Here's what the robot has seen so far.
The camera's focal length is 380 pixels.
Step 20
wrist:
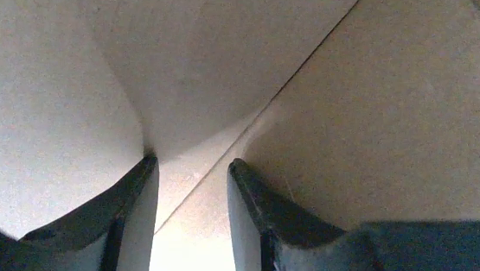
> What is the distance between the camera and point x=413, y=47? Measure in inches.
4.1 inches
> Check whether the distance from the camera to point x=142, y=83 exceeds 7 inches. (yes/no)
no
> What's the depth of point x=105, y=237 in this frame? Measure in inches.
2.8 inches
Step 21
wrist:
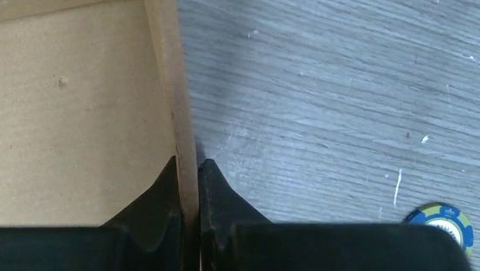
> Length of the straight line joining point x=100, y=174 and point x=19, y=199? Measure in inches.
1.3 inches
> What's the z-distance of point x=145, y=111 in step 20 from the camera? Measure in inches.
5.2 inches
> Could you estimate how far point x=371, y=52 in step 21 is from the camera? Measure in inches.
6.5 inches
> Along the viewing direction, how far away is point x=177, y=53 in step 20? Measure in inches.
4.5 inches
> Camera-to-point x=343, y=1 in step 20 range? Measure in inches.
4.4 inches
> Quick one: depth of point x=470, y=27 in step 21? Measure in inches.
6.9 inches
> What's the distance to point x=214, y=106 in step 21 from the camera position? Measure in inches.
6.0 inches
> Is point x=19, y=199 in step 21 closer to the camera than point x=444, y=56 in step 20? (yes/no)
no
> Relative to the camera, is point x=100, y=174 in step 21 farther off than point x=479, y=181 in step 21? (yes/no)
no
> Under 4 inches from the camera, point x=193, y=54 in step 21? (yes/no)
no
